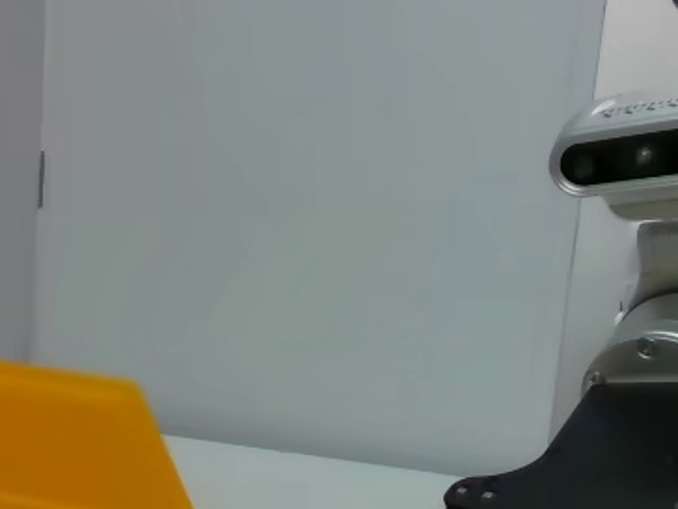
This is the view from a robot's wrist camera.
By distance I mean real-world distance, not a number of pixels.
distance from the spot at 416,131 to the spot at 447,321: 13.7 cm
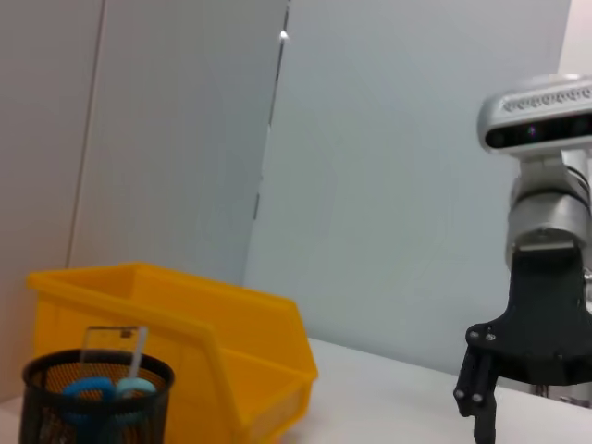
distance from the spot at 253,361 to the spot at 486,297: 39.9 cm
